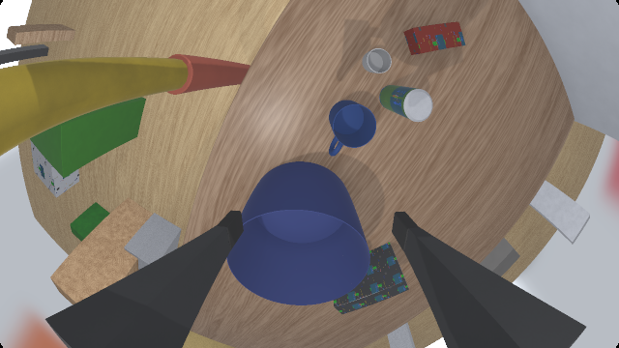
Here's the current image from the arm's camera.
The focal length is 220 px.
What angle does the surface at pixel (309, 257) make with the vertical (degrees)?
About 3 degrees
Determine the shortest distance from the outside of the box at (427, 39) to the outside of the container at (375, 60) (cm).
About 6.6cm
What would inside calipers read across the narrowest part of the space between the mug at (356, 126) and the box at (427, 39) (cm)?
About 16.0cm
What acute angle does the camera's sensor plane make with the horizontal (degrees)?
About 25 degrees
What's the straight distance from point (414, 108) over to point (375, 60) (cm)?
About 15.4cm
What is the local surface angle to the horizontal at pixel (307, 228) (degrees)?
About 0 degrees
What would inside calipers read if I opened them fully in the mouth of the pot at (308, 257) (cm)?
About 24.7cm
